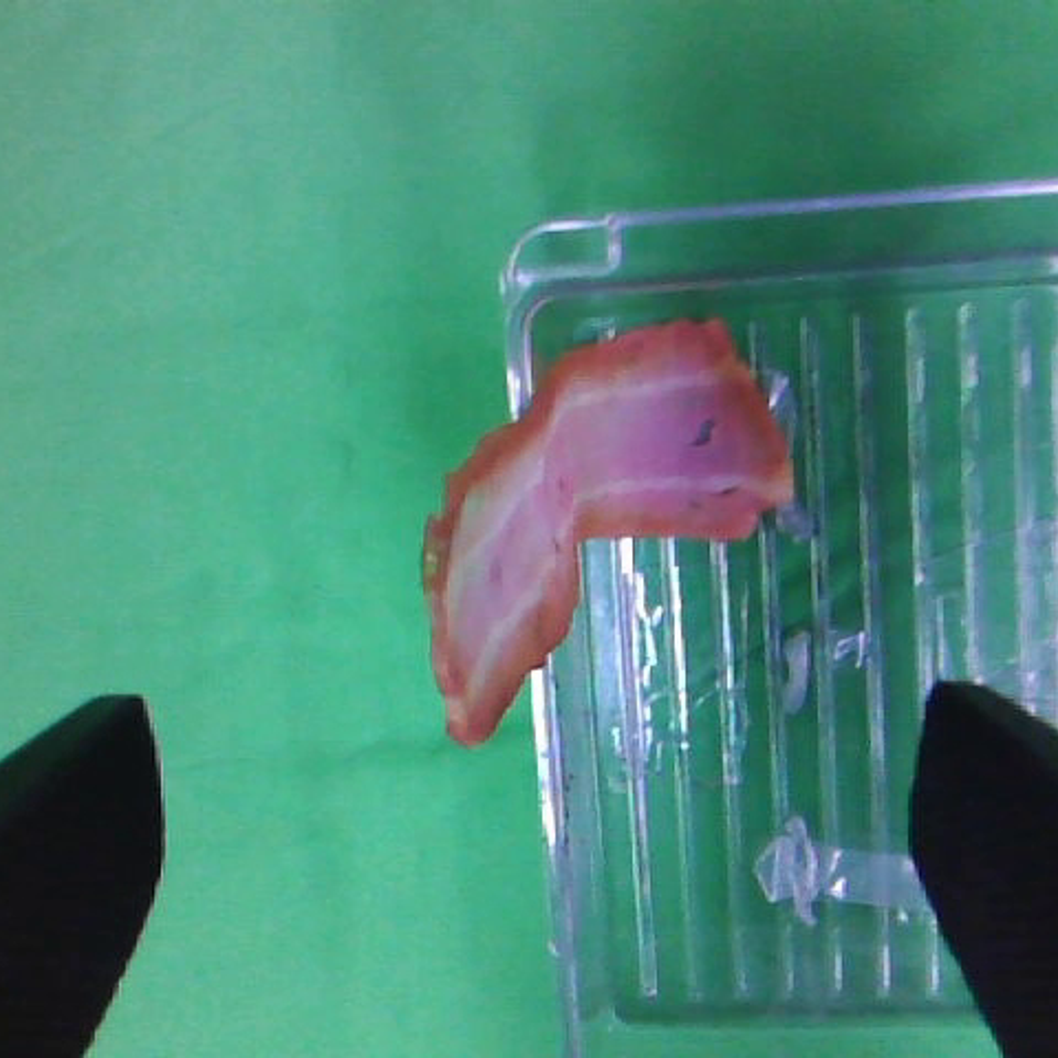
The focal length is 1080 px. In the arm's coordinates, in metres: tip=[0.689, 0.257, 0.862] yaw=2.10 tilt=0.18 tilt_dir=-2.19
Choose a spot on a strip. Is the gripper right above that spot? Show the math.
Strip: at (649, 435)
Spot straight below the gripper: (556, 579)
Gap right in the image: about 0.017 m
Gap up in the image: about 0.018 m
Image right, in the arm's axes = (cos(yaw), sin(yaw)) = (cos(2.10), sin(2.10)) = (-0.505, 0.863)
Image up, in the arm's axes = (-sin(yaw), cos(yaw)) = (-0.863, -0.505)
Move = gap right * image right + gap up * image up = 0.017 * (-0.505, 0.863) + 0.018 * (-0.863, -0.505) = (-0.024, 0.006) m
Target = tip + move = (0.689, 0.257) + (-0.024, 0.006) = (0.665, 0.263) m
Distance to move = sqrt((-0.024)^2 + 0.006^2) = 0.025 m
Lined up (within 0.02 m)? 0.025 >= 0.02, so no
